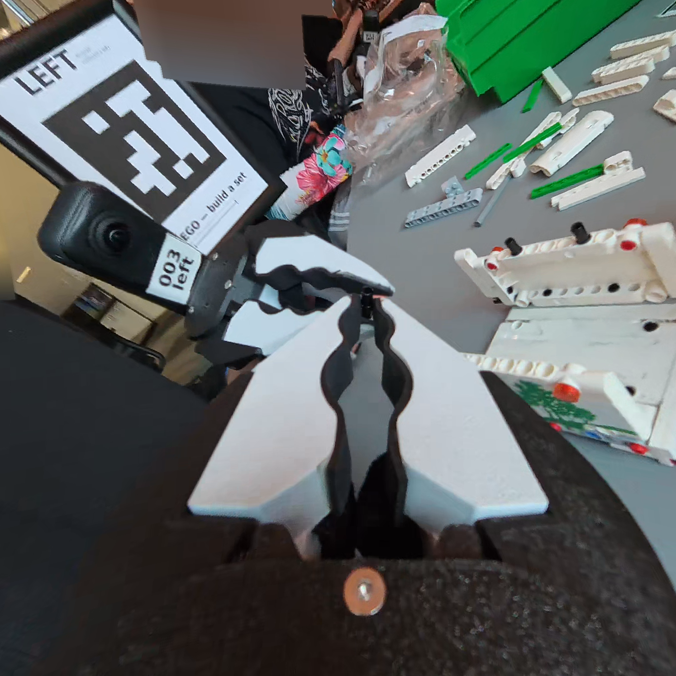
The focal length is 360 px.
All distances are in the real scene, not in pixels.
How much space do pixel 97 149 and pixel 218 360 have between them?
1.391 ft

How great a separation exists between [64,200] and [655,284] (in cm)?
27.7

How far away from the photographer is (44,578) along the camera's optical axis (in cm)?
19.8

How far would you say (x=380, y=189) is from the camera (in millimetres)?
506

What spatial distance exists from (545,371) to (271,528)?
11.0 centimetres

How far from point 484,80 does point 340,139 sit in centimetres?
55.8

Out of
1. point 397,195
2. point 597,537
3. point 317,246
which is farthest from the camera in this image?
point 397,195

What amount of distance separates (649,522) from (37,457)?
31.0cm

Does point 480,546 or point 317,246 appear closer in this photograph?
point 480,546

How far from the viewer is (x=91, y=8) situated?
0.475 meters

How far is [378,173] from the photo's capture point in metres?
0.514

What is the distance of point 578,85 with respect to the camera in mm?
311

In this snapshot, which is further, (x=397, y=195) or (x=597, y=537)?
(x=397, y=195)

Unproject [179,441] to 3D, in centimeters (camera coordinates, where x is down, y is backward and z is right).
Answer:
(8.0, -29.2, -11.7)

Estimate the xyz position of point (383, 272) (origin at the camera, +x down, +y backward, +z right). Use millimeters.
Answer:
(-65, -361, 49)

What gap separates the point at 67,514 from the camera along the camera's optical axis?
0.732 ft

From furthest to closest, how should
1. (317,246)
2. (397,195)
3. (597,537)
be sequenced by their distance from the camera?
(397,195), (317,246), (597,537)

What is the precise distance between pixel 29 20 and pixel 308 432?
335.4cm

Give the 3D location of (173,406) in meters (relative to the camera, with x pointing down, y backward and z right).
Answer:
(0.057, -0.320, -0.134)

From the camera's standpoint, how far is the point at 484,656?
42mm

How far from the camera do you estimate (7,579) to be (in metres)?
0.191

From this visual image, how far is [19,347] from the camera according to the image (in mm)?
277
